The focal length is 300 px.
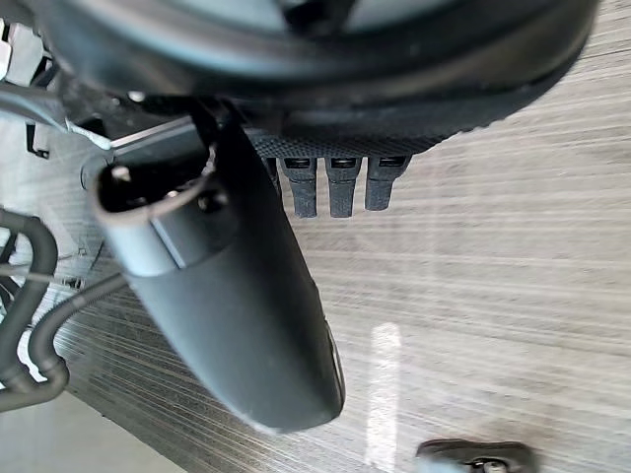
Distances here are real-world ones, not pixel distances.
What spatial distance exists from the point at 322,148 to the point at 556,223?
1.905ft

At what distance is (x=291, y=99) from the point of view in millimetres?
50

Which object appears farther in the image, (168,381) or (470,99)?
(168,381)

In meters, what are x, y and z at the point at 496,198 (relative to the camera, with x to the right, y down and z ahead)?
(0.326, -0.081, 0.554)

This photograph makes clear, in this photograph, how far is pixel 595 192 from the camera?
48.0 cm

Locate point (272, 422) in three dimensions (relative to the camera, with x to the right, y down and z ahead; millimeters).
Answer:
(-12, 45, 74)

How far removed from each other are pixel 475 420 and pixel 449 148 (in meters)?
0.52

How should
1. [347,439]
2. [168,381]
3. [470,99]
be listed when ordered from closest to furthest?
[470,99] → [347,439] → [168,381]

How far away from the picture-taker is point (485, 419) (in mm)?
532

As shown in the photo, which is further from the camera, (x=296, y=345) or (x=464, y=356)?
(x=464, y=356)

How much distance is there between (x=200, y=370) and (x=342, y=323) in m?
0.65

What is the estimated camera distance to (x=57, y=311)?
2.123 feet

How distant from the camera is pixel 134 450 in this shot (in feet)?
2.92

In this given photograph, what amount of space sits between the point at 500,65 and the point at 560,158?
0.61m

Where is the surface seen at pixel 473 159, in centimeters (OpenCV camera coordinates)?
(29.7, -16.2, 57.9)

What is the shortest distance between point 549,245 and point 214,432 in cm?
90.6

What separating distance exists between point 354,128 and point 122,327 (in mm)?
1248

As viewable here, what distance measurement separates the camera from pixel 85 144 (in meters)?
1.28

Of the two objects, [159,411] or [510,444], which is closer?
[510,444]

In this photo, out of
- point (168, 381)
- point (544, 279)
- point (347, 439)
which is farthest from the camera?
point (168, 381)

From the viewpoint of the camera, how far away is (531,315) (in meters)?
0.51

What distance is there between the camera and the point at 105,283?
70.5 cm

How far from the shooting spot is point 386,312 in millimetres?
637
